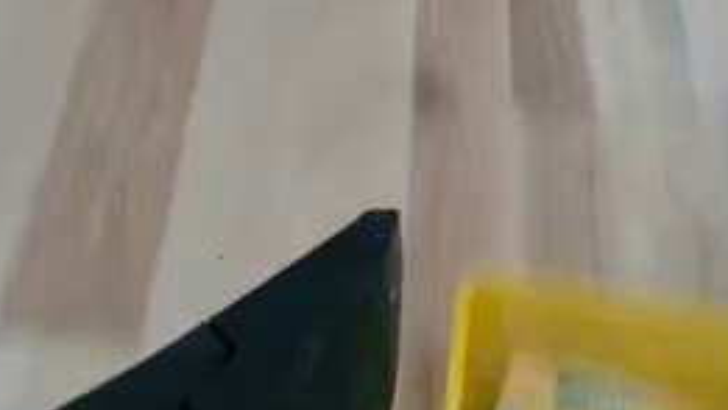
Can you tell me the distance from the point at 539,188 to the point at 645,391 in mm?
103

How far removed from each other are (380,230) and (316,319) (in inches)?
0.93

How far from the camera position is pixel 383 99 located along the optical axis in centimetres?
37.8

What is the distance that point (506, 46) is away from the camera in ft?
1.313

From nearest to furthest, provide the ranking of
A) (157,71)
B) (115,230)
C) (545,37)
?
(115,230), (157,71), (545,37)

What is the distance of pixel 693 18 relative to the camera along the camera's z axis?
1.384 feet

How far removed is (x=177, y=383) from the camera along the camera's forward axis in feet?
0.225

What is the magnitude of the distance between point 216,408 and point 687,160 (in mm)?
351

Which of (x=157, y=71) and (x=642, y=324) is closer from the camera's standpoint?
(x=642, y=324)

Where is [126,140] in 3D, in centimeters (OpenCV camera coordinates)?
(-8.8, -2.5, 35.6)

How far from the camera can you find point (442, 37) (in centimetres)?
39.8

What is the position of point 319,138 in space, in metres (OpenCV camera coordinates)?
(-0.017, -0.027, 0.366)

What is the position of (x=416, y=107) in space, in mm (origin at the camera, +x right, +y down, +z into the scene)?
(23, -41, 379)

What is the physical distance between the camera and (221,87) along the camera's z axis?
37.2cm

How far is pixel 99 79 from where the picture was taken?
368 mm

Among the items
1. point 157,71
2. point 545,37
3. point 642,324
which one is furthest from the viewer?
point 545,37

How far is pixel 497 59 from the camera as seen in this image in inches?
15.55

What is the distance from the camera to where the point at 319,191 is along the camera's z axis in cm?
35.5

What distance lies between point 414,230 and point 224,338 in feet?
0.911

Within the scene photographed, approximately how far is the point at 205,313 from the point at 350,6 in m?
0.152

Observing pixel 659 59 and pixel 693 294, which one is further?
pixel 659 59

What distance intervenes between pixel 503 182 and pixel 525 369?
0.317ft
